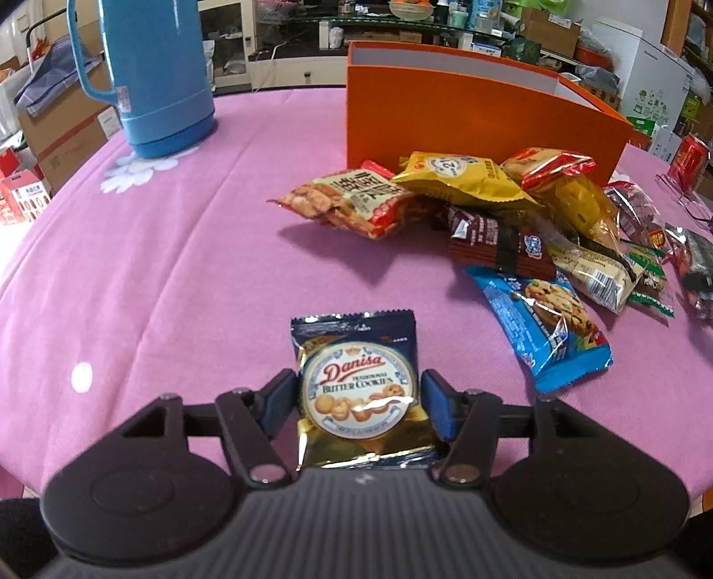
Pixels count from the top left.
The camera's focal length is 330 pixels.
Hey, which is nearer the camera, the cookie packet seen at (358, 383) or the orange box seen at (468, 111)? Answer: Between the cookie packet seen at (358, 383) and the orange box seen at (468, 111), the one closer to the camera is the cookie packet.
Could you check which is nearer to the camera, the surface at (473, 192) or the surface at (447, 229)? Answer: Between the surface at (473, 192) and the surface at (447, 229), the one that comes first in depth is the surface at (473, 192).
Give the depth of the surface at (567, 298) relative to the camera. [inches] Answer: The estimated depth of the surface at (567, 298) from the camera is 6.8 inches.
what is distance of the surface at (449, 115) to the camera
[inches] Answer: The surface at (449, 115) has a depth from the camera of 9.3 inches.
Compute the depth of the surface at (496, 142) in camera coordinates. [inches] Answer: The surface at (496, 142) sits 10.0 inches from the camera.
In terms of distance to the camera, which is greater: the surface at (231, 80) or the surface at (168, 341)? Answer: In terms of distance to the camera, between the surface at (231, 80) and the surface at (168, 341) the larger belongs to the surface at (231, 80).
How much distance lies between the cookie packet seen at (358, 383) and the orange box seen at (468, 111), point to point (inches)? Answer: The real-world distance between the cookie packet seen at (358, 383) and the orange box seen at (468, 111) is approximately 8.9 inches.
